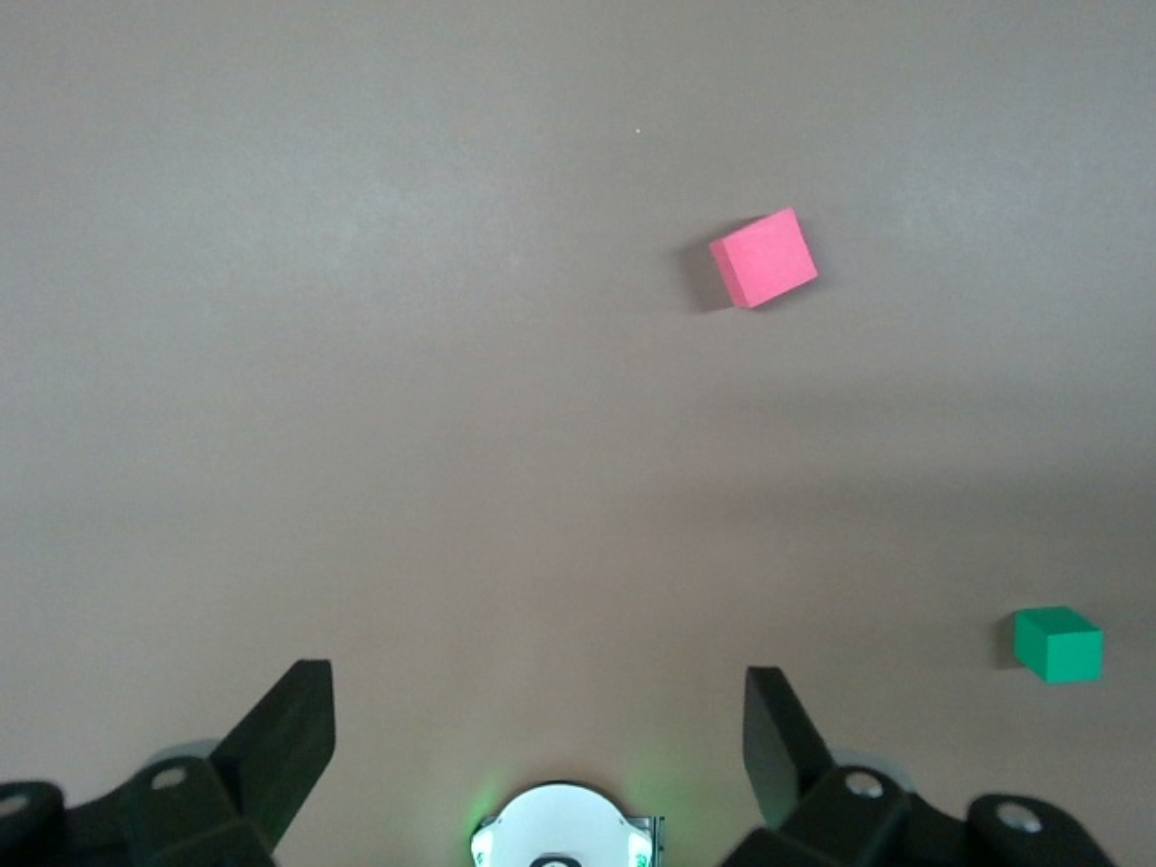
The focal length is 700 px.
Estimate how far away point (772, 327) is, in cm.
61.8
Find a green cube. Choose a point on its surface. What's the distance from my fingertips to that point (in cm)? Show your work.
Where the fingertips would meet: at (539, 705), depth ≈ 16.4 cm
Green cube: at (1057, 642), depth ≈ 62.6 cm
Forward = object depth - fingertip depth = 62.6 - 16.4 = 46.2 cm
Right of the fingertips ≈ 43.8 cm
Down from the fingertips ≈ 11.9 cm
Distance = √(forward² + right² + down²) = √(46.2² + 43.8² + 11.9²) = 64.8 cm
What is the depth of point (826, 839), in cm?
9.0
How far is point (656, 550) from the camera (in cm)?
66.4
